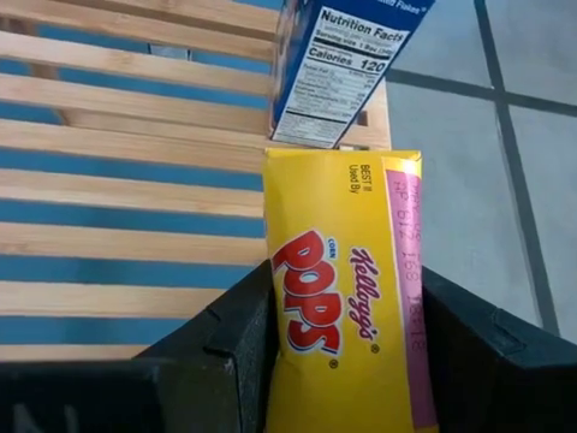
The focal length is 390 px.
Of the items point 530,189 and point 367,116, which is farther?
point 530,189

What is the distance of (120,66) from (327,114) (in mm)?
124

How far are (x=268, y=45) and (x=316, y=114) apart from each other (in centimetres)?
8.7

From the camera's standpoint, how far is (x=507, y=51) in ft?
6.245

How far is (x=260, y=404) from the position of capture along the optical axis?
0.268 ft

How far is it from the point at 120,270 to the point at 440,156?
1.582m

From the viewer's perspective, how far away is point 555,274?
1.539 m

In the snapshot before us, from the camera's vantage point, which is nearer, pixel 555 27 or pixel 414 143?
pixel 414 143

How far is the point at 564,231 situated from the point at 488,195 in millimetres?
394

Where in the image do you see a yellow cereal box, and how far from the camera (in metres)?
[345,300], 0.083 metres

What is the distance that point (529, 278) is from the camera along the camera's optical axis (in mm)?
1502

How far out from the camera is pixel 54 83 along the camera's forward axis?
8.54 inches

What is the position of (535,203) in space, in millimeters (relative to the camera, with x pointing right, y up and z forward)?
(1070, 54, 1629)

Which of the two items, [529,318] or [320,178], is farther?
[529,318]

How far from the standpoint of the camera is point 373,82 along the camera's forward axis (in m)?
0.176

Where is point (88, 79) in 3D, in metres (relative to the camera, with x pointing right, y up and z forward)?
(-0.116, 0.080, 0.234)

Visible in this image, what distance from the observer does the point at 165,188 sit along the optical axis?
0.211 m

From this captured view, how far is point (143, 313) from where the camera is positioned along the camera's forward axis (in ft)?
0.632
